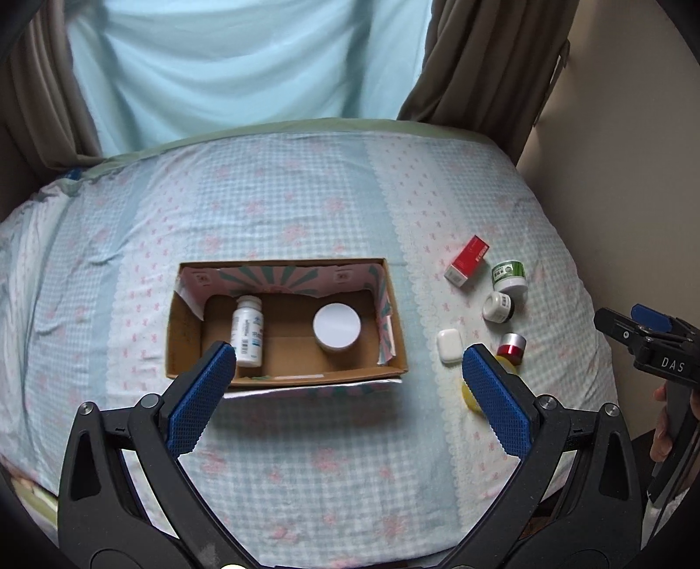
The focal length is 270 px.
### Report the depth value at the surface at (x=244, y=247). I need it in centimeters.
approx. 49 centimeters

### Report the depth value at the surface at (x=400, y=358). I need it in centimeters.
approx. 33 centimeters

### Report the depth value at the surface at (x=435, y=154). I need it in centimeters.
approx. 68 centimeters

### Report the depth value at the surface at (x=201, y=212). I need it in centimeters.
approx. 52 centimeters

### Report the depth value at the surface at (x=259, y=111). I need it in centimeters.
approx. 84 centimeters

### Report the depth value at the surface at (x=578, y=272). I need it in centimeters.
approx. 66 centimeters

